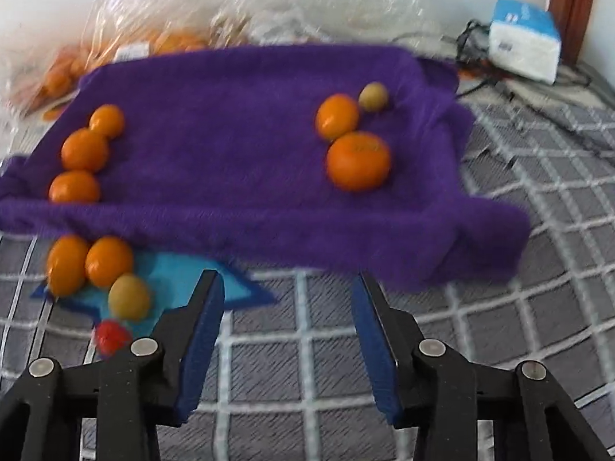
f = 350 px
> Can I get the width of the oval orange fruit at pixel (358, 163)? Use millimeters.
Best guess: 43 millimeters.
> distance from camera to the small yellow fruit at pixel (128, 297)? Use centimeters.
Looks like 17.9 centimeters.
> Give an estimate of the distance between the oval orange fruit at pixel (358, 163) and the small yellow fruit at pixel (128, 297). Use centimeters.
Approximately 15.9 centimeters.
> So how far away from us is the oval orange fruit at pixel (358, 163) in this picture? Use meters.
The oval orange fruit at pixel (358, 163) sits about 0.218 meters away.
